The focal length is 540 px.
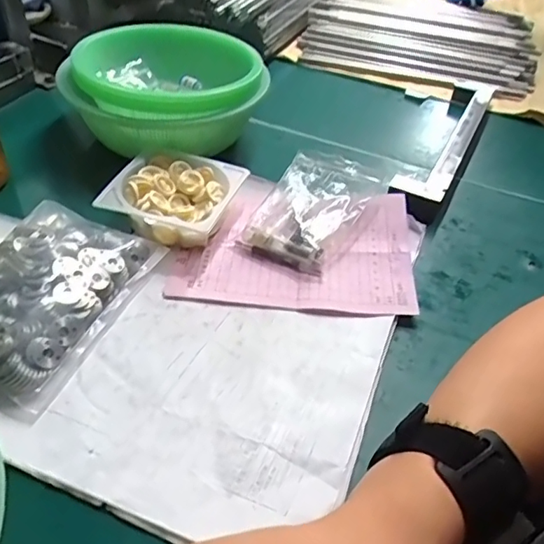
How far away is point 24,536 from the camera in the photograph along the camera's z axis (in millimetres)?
258

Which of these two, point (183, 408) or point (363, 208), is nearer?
point (183, 408)

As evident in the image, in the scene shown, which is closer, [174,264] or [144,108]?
[174,264]

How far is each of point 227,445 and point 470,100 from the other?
519 mm

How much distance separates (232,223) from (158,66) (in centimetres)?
22.4

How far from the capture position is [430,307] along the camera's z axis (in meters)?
0.389

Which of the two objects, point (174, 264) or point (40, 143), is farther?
point (40, 143)

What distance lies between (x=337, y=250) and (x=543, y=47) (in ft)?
1.660

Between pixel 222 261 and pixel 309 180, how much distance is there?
0.110m

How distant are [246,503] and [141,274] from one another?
0.183 metres

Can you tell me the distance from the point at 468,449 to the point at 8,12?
1.976 feet

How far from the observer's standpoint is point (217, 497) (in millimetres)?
276

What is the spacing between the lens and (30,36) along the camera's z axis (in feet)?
1.975

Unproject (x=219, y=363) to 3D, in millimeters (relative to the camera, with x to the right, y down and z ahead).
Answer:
(-33, 58, 340)

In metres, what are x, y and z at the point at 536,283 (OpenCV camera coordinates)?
(0.206, 0.009, 0.417)

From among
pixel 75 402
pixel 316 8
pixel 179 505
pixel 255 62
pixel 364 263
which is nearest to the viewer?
pixel 179 505

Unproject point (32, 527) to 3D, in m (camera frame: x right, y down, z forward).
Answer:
(-0.116, 0.124, 0.262)

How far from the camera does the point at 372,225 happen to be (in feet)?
1.439

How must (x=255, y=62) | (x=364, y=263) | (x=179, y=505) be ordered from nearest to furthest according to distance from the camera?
1. (x=179, y=505)
2. (x=364, y=263)
3. (x=255, y=62)

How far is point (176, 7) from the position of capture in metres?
0.644

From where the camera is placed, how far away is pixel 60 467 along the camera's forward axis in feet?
0.919

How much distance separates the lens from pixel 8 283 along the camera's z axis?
1.133 ft

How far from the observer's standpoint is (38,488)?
0.275 metres
